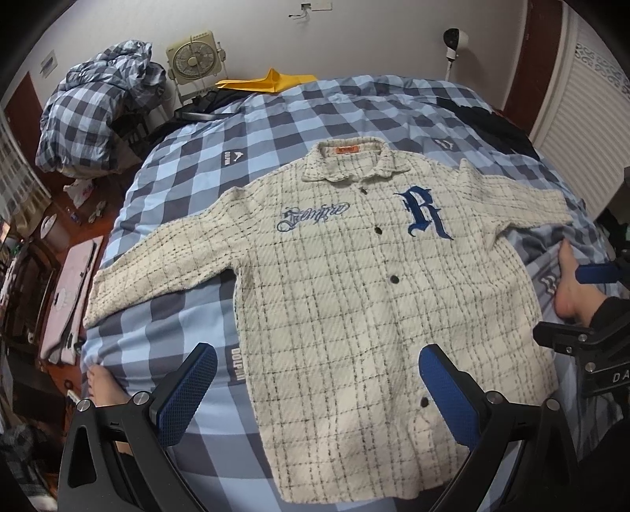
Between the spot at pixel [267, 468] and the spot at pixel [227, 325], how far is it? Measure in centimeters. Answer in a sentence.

The distance is about 23.7 cm.

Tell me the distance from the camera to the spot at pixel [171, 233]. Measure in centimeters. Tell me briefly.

Close to 45.4 cm.

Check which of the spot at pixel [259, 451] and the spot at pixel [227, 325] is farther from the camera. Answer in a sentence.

The spot at pixel [227, 325] is more distant.

